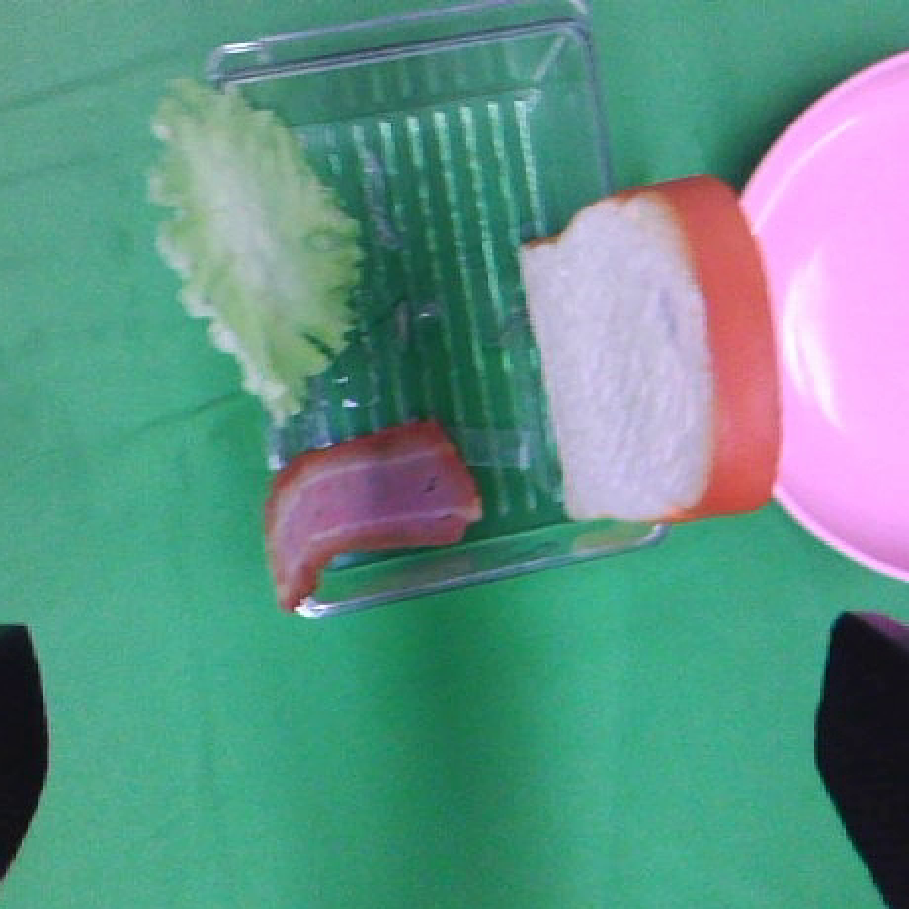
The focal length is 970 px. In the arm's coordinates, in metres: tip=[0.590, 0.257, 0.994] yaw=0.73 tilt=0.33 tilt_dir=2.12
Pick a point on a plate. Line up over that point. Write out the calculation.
Plate: at (906, 208)
Going straight down, the gripper lands at: (374, 490)
Error right in the picture ≈ 0.209 m
Error up in the picture ≈ 0.115 m
Picture right, in the arm's axes = (cos(yaw), sin(yaw)) = (cos(0.73), sin(0.73)) = (0.745, 0.667)
Picture up, in the arm's axes = (-sin(yaw), cos(yaw)) = (-0.667, 0.745)
Move = error right × picture right + error up × picture up = 0.209 × (0.745, 0.667) + 0.115 × (-0.667, 0.745) = (0.079, 0.225) m
New position = tip + move = (0.590, 0.257) + (0.079, 0.225) = (0.669, 0.482) m
Length of the move = √(0.079² + 0.225²) = 0.238 m
Lined up to begin with (within 0.02 m)? 0.238 ≥ 0.02, so no
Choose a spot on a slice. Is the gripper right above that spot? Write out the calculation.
Slice: at (647, 295)
Going straight down, the gripper lands at: (374, 490)
Error right in the picture ≈ 0.073 m
Error up in the picture ≈ 0.066 m
Picture right, in the arm's axes = (cos(yaw), sin(yaw)) = (cos(0.73), sin(0.73)) = (0.745, 0.667)
Picture up, in the arm's axes = (-sin(yaw), cos(yaw)) = (-0.667, 0.745)
Move = error right × picture right + error up × picture up = 0.073 × (0.745, 0.667) + 0.066 × (-0.667, 0.745) = (0.010, 0.098) m
New position = tip + move = (0.590, 0.257) + (0.010, 0.098) = (0.600, 0.355) m
Length of the move = √(0.010² + 0.098²) = 0.099 m
Lined up (within 0.02 m)? 0.099 ≥ 0.02, so no
